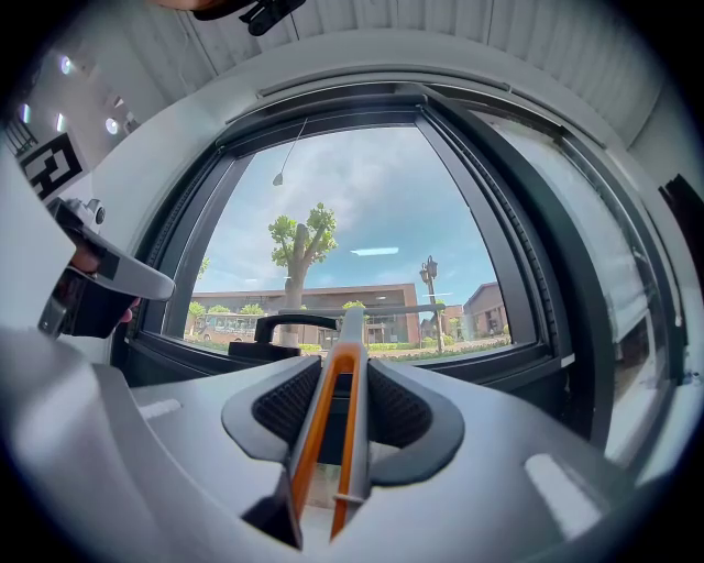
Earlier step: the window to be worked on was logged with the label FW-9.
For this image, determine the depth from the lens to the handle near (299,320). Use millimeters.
217 millimeters.
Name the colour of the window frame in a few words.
Dark grey or black
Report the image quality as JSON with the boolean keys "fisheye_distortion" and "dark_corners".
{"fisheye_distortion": true, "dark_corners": true}
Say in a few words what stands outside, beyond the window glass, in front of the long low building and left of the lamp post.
A pruned tree
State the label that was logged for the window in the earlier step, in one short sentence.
The window was logged with the label FW-9.
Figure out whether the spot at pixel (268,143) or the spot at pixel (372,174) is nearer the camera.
The spot at pixel (372,174).
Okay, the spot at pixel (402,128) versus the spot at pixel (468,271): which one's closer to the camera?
The spot at pixel (468,271).
